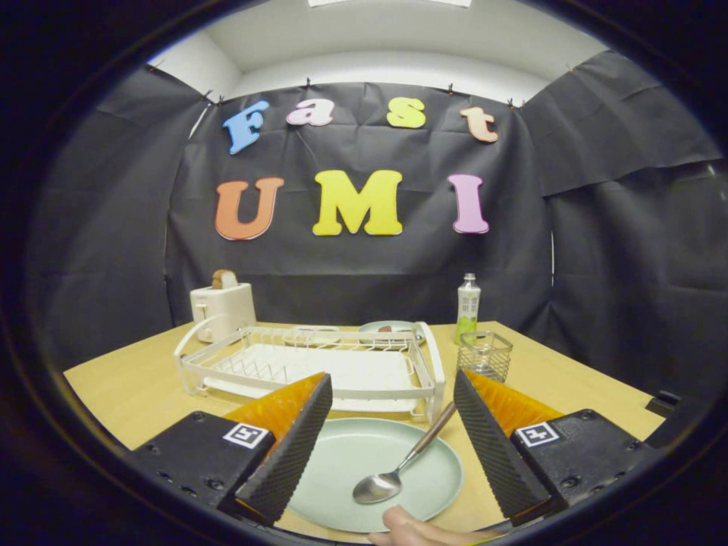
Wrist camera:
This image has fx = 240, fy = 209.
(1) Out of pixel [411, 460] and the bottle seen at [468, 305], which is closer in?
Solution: pixel [411, 460]
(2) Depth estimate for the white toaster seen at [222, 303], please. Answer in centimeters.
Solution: 55.8 centimeters
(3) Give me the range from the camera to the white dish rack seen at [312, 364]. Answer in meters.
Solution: 0.469 meters
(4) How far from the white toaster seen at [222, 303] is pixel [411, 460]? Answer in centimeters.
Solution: 57.9 centimeters
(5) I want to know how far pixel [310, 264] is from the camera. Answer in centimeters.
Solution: 92.7 centimeters
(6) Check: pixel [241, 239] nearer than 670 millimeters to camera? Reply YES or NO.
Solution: NO
